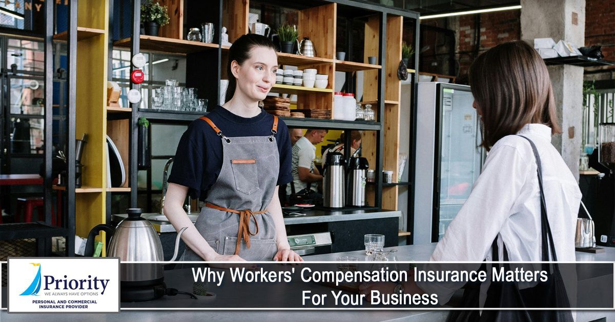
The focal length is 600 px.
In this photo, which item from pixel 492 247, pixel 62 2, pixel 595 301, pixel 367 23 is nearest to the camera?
pixel 492 247

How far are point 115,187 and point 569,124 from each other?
4.34 m

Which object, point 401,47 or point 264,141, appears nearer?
point 264,141

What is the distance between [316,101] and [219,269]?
122 inches

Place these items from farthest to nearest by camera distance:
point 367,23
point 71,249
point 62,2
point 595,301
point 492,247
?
point 62,2
point 367,23
point 71,249
point 595,301
point 492,247

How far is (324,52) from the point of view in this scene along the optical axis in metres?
4.79

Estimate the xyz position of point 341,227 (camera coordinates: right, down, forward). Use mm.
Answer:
(249, 495, 4477)

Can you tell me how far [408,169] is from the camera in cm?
571

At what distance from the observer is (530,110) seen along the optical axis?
57.2 inches

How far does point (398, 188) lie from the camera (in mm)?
5875

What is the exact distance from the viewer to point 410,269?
1.63 meters

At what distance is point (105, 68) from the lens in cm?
375

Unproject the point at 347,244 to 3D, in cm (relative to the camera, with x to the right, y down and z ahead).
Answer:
(30, 62, 451)

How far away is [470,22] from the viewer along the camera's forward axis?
11.4 metres

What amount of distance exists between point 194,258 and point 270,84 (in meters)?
0.67

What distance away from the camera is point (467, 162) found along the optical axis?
20.2 ft

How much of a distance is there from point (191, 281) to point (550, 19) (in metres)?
5.14

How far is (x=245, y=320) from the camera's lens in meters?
1.47

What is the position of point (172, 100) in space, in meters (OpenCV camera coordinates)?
(-0.89, -0.40, 3.99)

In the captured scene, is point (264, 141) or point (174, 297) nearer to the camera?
point (174, 297)

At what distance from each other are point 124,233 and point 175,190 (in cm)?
43

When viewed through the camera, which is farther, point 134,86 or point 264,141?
point 134,86

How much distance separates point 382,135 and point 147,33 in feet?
7.08
